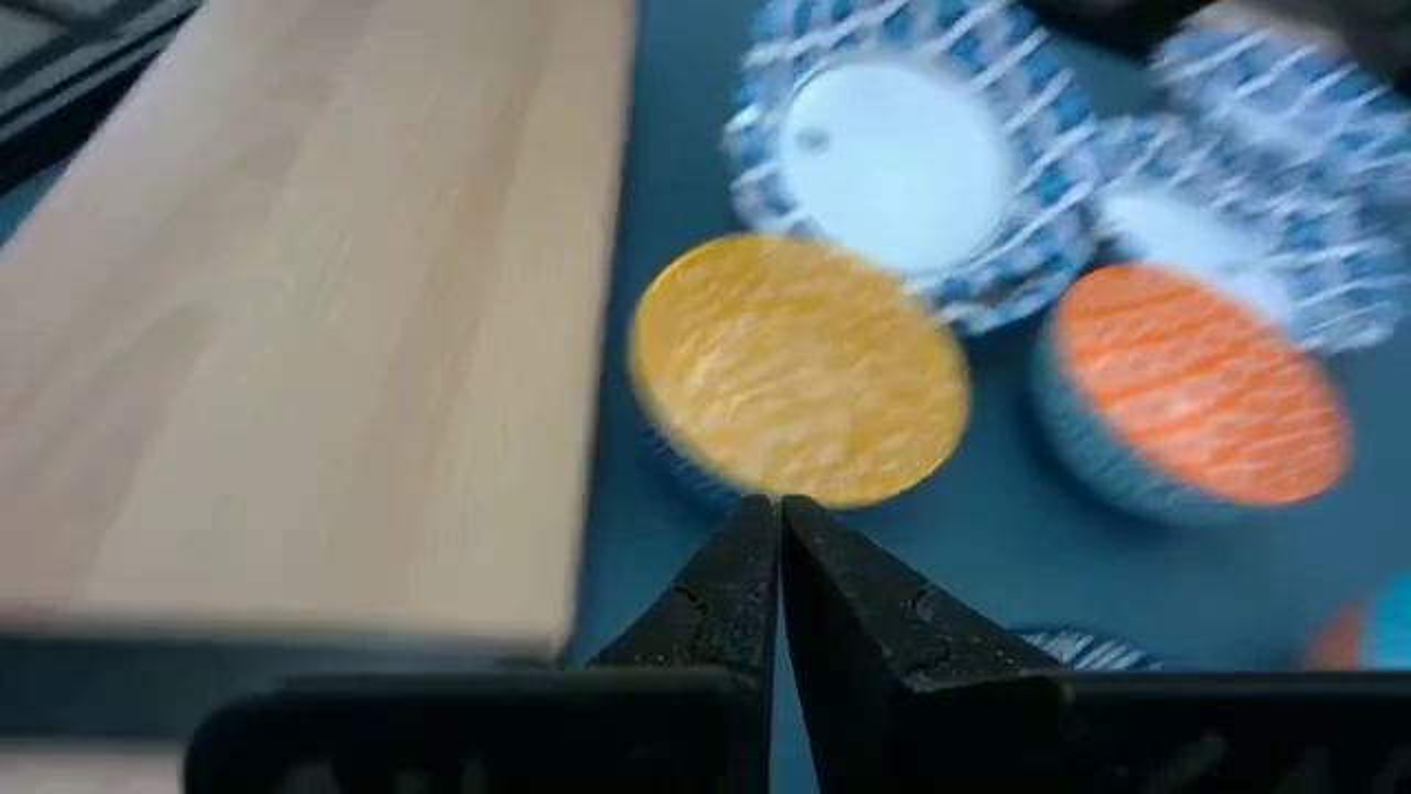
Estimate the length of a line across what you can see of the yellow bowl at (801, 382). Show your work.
Physical span ≈ 12.2 cm
Edges: (631, 346), (969, 396)
Span in the image = √((969 - 631)² + (396 - 346)²) = 342 px
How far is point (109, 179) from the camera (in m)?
0.260
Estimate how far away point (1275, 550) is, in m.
0.330
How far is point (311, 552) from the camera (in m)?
0.199
